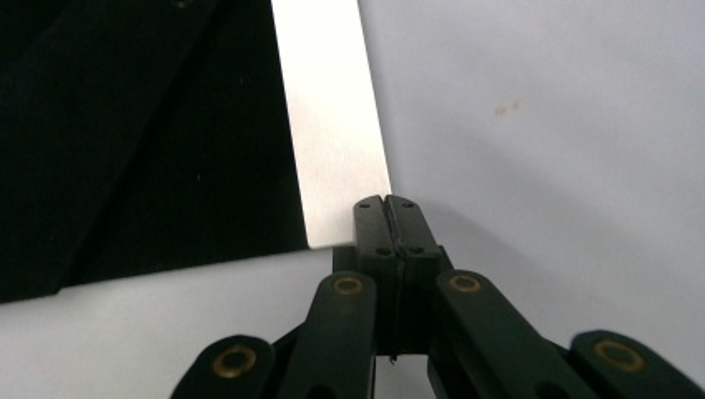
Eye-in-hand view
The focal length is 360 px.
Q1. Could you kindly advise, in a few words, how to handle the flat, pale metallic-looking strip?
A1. Grip gently by its edges

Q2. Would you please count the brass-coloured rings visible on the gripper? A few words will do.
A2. Four brass-coloured rings

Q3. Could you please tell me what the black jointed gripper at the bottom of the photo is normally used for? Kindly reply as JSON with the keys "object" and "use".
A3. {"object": "black jointed gripper", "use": "grasping and holding objects"}

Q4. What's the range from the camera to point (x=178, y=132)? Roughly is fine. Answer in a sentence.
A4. In camera coordinates, point (x=178, y=132) has a depth of 13cm.

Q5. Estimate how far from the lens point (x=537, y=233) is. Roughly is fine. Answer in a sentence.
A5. The range from the camera to point (x=537, y=233) is 12cm.

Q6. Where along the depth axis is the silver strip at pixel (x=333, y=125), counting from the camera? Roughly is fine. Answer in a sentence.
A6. From where the picture was taken, the silver strip at pixel (x=333, y=125) is about 12cm away.

